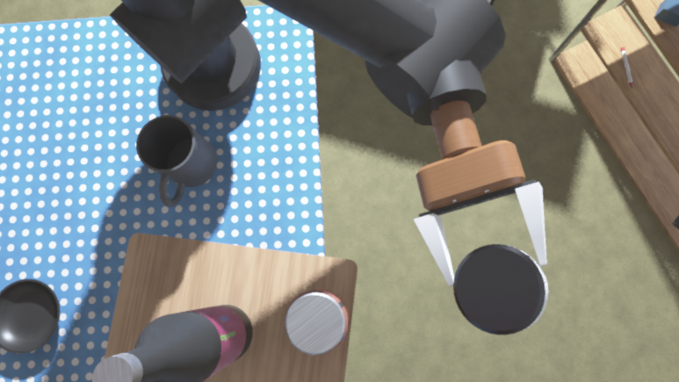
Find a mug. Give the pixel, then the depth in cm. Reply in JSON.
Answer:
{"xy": [170, 150], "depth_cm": 69.6}

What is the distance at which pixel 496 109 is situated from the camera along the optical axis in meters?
1.643

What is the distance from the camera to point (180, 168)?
598 mm

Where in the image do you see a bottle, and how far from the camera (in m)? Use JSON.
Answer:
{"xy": [176, 352], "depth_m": 0.428}

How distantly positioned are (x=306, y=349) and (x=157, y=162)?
1.069 ft

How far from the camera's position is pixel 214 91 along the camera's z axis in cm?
67.8

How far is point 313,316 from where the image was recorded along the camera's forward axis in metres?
0.535

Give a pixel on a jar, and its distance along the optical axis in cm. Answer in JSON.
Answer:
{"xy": [317, 321], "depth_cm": 53.4}

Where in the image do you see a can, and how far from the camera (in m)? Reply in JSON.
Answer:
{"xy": [500, 289], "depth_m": 0.450}

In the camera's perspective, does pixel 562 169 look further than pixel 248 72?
Yes

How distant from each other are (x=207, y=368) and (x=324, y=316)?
0.443 ft

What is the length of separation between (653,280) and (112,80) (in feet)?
5.328

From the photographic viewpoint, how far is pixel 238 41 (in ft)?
2.266

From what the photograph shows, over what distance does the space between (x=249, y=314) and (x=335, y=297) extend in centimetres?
15.8

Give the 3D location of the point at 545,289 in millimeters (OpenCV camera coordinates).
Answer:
(187, 90, 435)

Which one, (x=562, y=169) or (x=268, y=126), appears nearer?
(x=268, y=126)

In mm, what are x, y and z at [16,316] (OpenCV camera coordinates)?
(-443, 172, 662)

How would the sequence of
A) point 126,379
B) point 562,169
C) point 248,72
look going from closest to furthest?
point 126,379
point 248,72
point 562,169

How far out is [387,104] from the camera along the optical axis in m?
1.661

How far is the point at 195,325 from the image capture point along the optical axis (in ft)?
1.529

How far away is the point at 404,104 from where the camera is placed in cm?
56.8
